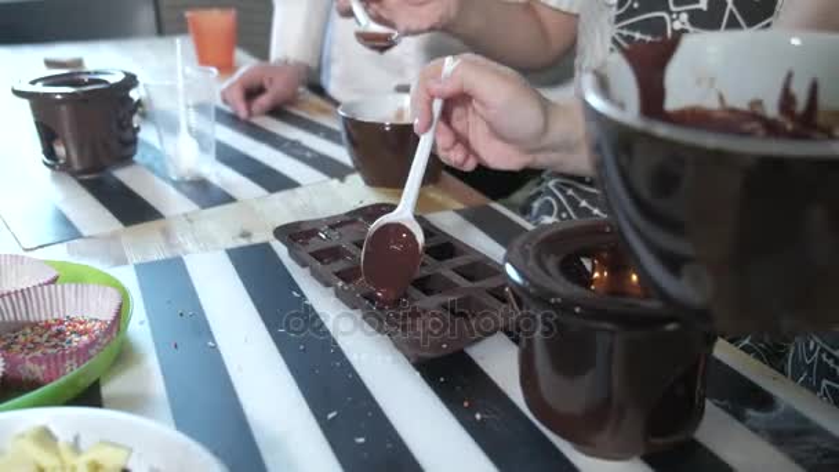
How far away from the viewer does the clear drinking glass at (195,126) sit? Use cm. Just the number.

96.7

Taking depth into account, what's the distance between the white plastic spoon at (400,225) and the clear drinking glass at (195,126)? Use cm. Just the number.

29.1

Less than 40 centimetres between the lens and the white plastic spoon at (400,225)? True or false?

False.

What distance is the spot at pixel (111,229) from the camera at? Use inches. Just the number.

32.9

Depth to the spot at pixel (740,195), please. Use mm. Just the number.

454

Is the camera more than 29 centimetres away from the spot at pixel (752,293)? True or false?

True.

